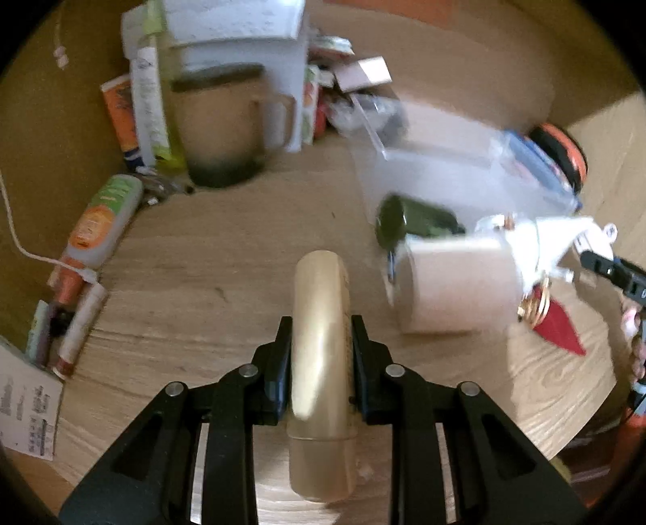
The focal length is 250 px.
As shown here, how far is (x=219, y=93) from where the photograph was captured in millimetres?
151

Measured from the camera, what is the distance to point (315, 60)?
21.4 cm

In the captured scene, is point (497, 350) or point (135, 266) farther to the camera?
point (135, 266)

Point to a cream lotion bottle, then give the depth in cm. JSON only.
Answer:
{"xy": [321, 323], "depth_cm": 9.0}

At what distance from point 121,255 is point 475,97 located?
0.572 meters

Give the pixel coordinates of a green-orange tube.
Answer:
[101,218]

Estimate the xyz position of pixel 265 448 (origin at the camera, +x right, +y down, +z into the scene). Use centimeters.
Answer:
(-3.0, 9.8, 10.0)

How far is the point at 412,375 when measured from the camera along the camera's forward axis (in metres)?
0.072

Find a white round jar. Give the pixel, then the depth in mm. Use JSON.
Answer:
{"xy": [456, 283], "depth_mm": 112}

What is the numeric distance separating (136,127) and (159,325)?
252 mm

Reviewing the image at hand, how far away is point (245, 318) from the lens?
0.147 meters

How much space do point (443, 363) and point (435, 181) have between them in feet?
0.423

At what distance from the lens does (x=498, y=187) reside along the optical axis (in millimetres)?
166

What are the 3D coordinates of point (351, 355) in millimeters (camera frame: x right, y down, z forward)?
(11, 36, 89)

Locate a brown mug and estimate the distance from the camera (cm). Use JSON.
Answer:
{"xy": [226, 125], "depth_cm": 17.7}

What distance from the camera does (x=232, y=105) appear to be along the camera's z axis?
0.539 ft

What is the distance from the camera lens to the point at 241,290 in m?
0.160

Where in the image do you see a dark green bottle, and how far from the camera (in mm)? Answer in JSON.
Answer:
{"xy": [412, 222], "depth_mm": 155}

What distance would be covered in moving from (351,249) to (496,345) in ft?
0.450

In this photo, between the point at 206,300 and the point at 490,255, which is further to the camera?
the point at 206,300

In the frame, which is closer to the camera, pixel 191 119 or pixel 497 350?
pixel 497 350

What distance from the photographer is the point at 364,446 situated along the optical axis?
10.3 centimetres
